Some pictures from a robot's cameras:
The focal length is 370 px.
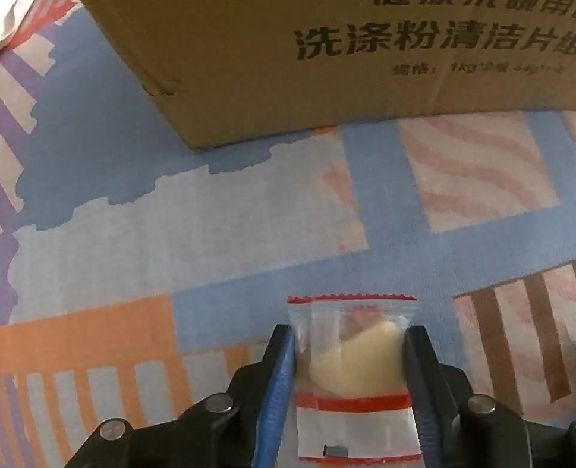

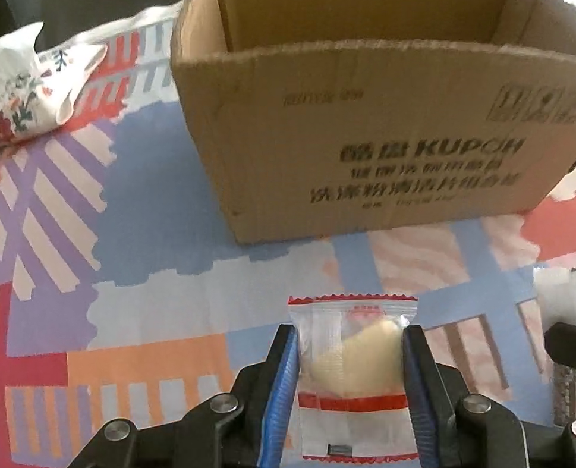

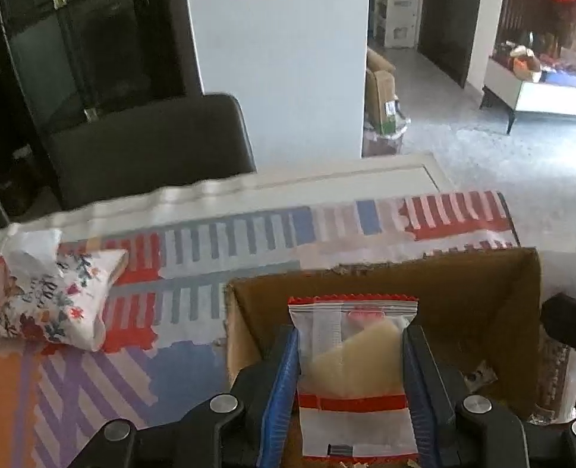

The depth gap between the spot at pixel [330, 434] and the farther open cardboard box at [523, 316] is 5.6 inches.
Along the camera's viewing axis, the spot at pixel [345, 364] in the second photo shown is 4.2 inches out.
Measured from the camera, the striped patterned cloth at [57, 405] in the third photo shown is 13.0 inches away.
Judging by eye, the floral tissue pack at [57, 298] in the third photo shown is 14.3 inches from the camera.
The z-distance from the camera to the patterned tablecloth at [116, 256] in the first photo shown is 5.8 inches.
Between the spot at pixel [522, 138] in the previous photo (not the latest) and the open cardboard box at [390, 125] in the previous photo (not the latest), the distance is 3.1 inches.
